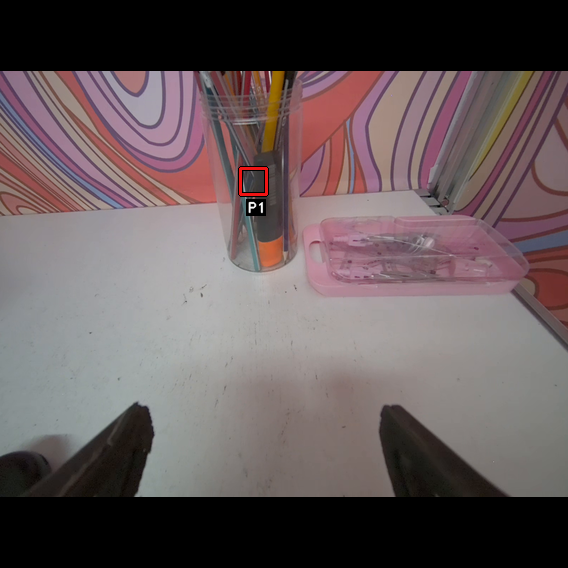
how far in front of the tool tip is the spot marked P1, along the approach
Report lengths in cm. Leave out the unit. 17.3
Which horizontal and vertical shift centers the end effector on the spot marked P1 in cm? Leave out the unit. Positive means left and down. (+1.8, -6.8)
